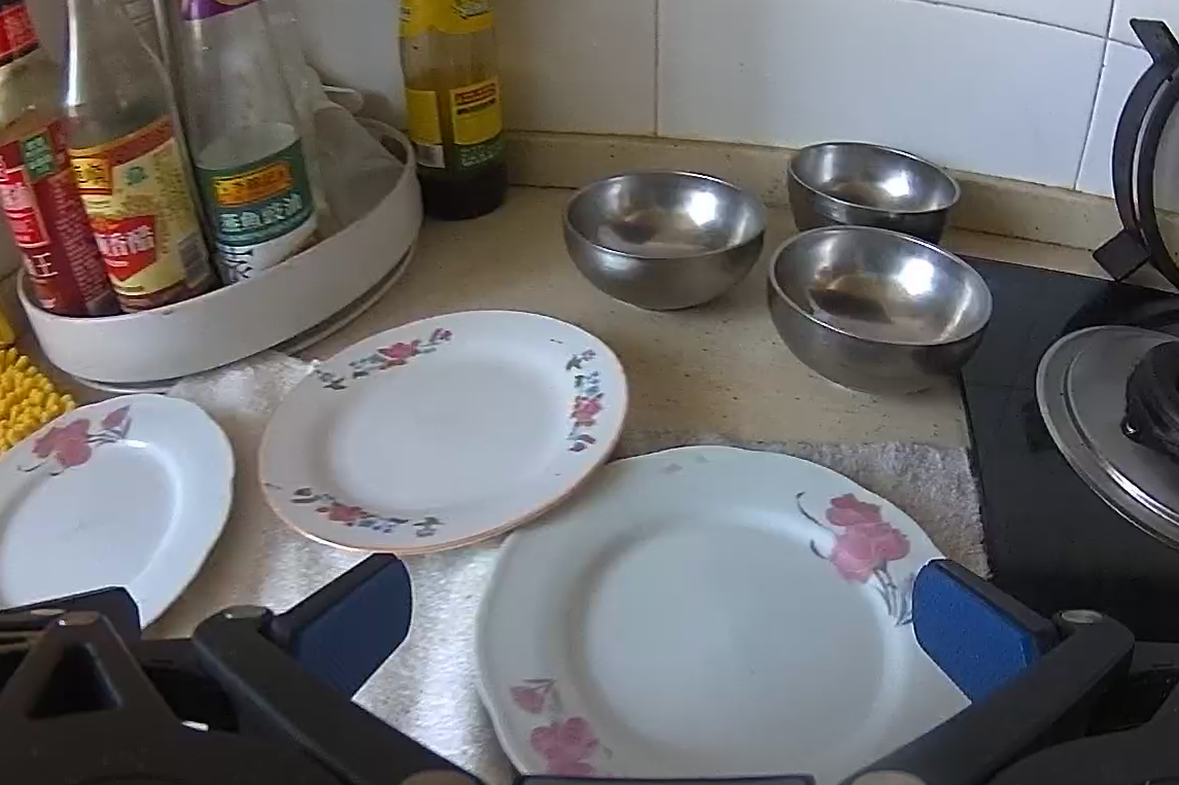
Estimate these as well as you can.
the steel bowl at 636,258 measured width: 107 millimeters
depth to the steel bowl at 636,258: 395 millimeters
camera range to the white plate at 442,430: 350 millimeters
the bottle at 448,44 distance to camera: 461 millimeters
